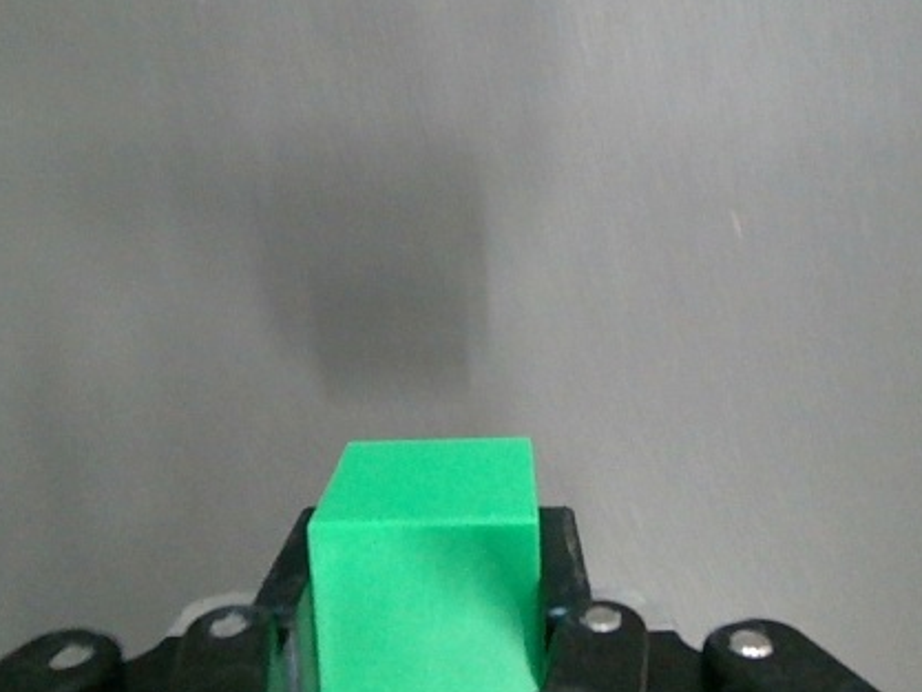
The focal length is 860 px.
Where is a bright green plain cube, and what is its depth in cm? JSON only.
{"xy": [425, 527], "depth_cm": 12.7}
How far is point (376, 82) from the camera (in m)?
0.196
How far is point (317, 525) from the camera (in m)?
0.128
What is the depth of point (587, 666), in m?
0.103
